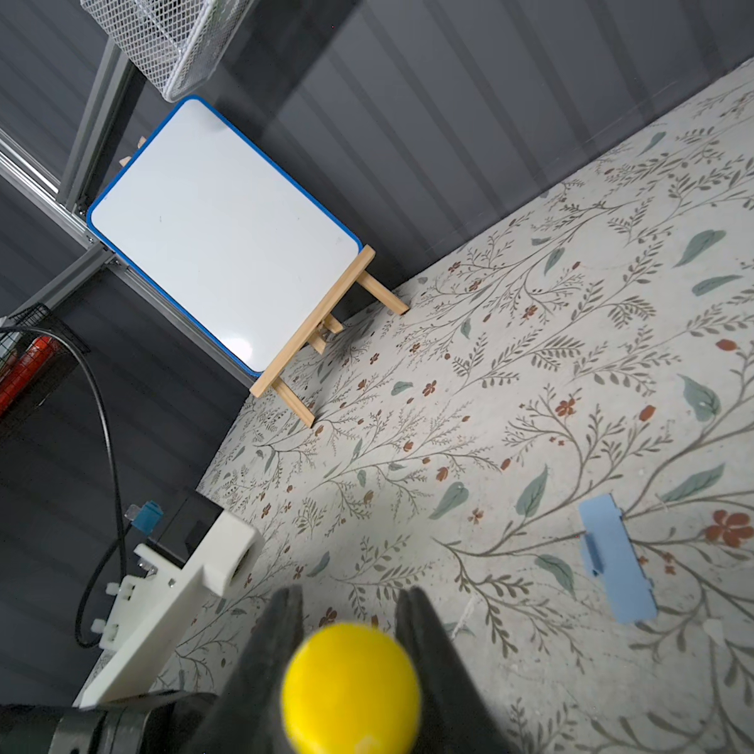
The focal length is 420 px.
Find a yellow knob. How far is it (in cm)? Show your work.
Position in the image: (349, 692)
Opposite edges: (281, 688), (420, 688)
Size in pixels = 420 - 281 = 139 px
Physical size ≈ 1.9 cm
Depth = focal length · physical size / size in pixels = 420 · 1.9 / 139 = 5.7 cm
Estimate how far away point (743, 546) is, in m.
0.177
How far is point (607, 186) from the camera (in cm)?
42.5
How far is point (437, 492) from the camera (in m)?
0.325
